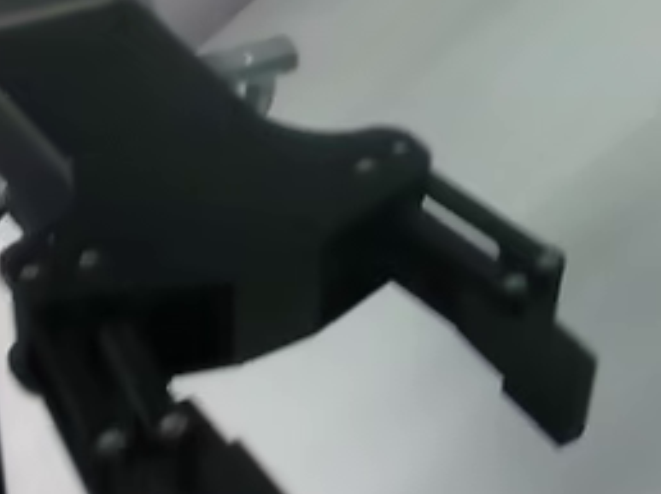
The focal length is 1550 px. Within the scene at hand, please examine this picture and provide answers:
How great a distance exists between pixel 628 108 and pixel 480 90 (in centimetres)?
8.8

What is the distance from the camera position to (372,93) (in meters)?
0.643

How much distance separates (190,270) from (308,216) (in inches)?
1.03

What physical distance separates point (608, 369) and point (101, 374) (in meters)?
0.185

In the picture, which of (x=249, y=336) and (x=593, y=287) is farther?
(x=593, y=287)

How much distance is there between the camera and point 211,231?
11.53 inches

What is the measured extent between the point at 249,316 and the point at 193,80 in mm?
59

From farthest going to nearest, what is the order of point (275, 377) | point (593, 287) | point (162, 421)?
point (275, 377), point (593, 287), point (162, 421)

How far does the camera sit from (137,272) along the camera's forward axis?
28.4 cm

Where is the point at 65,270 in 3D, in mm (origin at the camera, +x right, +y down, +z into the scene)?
(-46, 4, 282)

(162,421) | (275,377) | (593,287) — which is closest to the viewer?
(162,421)

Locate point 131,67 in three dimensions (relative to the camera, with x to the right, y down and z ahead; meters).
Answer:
(-0.040, -0.037, 0.327)

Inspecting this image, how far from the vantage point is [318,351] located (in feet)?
1.747

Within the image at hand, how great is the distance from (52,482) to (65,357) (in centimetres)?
32.2

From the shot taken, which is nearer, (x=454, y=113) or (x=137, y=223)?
(x=137, y=223)

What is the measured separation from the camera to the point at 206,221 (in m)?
0.294

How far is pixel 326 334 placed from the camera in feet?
1.763

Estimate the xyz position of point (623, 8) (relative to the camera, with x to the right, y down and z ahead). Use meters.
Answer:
(0.106, -0.087, 0.553)

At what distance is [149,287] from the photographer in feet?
0.923

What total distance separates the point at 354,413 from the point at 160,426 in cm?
22.9

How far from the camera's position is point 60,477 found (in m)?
0.590

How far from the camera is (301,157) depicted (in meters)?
0.310

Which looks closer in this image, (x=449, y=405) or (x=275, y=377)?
(x=449, y=405)
